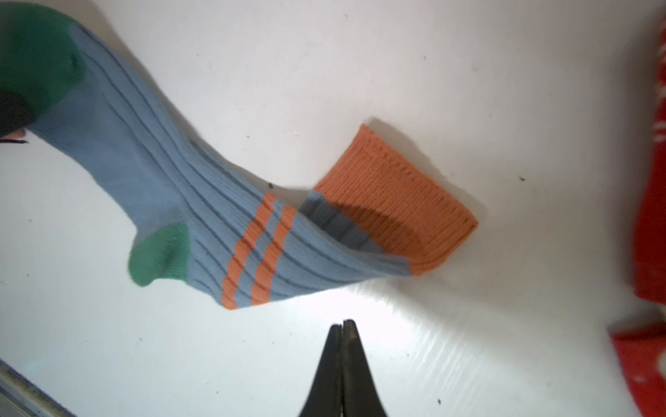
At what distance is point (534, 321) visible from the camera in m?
0.112

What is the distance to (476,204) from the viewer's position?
112mm

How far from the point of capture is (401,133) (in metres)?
0.114

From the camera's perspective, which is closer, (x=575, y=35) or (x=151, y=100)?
(x=575, y=35)

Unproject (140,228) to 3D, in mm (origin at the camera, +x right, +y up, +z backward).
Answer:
(-120, -13, -144)

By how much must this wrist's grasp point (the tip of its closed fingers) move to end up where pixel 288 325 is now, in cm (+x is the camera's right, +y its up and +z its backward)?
(-2.8, -1.5, -4.3)

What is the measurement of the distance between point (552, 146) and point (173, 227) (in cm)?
19.5

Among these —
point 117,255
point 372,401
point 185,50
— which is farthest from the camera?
point 117,255

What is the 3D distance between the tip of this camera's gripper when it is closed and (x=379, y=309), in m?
0.041

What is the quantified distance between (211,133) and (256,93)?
0.034 metres

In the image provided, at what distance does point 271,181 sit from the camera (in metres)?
0.128

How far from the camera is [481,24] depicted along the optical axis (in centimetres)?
10.4

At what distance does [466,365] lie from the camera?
122 millimetres

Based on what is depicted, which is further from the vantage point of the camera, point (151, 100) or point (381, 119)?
point (151, 100)

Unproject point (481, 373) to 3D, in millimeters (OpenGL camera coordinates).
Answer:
(76, -81, -120)

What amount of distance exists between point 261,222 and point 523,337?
0.141 m

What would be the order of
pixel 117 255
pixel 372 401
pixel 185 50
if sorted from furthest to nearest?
pixel 117 255 > pixel 185 50 > pixel 372 401

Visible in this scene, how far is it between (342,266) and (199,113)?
0.369 feet

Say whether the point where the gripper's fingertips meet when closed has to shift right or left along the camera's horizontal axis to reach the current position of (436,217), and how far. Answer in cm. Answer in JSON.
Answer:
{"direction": "right", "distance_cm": 4.7}

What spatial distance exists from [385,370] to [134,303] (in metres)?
0.171

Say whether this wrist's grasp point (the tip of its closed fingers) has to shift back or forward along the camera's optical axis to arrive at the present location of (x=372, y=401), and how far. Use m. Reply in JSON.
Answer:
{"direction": "back", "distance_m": 0.035}

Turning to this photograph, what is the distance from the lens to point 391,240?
0.114 metres

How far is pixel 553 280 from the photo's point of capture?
0.109 meters

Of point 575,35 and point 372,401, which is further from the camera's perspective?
point 575,35

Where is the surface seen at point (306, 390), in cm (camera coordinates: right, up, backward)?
(-1.7, -10.4, -14.1)

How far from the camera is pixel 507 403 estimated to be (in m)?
0.119

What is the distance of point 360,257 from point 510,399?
10.5 centimetres
